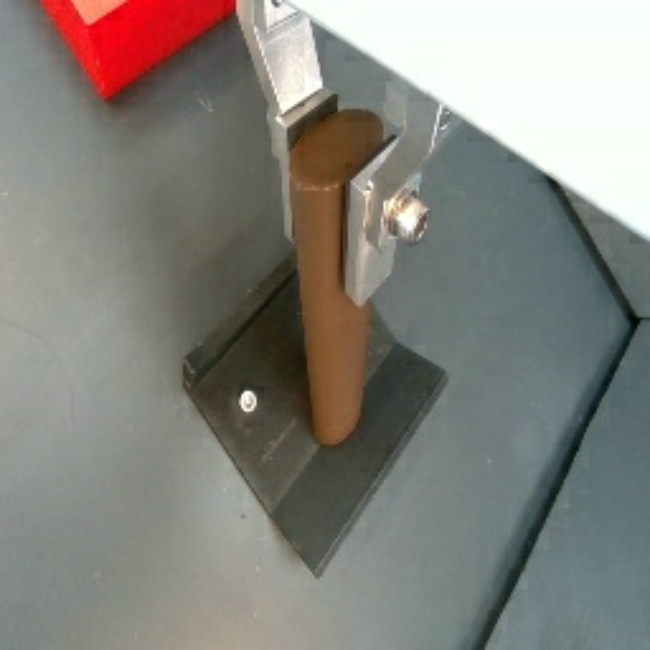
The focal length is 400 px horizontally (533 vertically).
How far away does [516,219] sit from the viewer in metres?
0.338

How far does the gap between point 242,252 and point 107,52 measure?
110 mm

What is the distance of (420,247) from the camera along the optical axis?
0.300 metres

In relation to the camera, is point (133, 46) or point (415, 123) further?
point (133, 46)

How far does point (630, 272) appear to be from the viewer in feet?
1.146

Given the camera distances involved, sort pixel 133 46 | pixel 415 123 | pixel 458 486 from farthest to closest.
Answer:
pixel 458 486 → pixel 133 46 → pixel 415 123

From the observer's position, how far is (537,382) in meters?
0.319

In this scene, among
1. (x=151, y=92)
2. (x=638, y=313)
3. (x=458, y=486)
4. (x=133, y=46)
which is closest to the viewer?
(x=133, y=46)

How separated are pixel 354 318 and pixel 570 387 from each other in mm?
259

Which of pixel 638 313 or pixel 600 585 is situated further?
pixel 638 313

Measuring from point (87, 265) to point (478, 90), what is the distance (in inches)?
8.76

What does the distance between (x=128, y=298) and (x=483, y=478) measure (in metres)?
0.257

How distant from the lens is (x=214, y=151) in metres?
0.259

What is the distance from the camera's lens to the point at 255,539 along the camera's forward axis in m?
0.230

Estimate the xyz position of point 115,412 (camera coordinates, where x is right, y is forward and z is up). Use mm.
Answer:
(-111, 217, -36)

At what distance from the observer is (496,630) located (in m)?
0.261

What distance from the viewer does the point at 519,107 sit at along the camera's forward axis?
6.5 centimetres

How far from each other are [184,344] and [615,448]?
32.4 centimetres

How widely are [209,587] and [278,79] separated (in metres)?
0.198

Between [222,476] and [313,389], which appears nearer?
[313,389]

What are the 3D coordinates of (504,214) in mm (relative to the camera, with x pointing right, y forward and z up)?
(158, 334, 70)

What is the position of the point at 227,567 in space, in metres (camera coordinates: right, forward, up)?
(-0.051, 0.223, -0.103)

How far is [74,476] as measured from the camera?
0.206 metres
